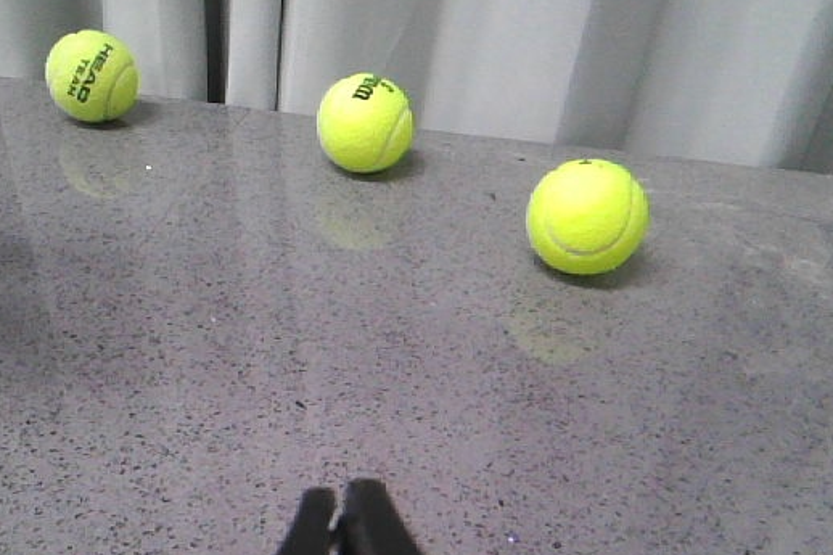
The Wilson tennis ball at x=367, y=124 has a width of 6.6 cm.
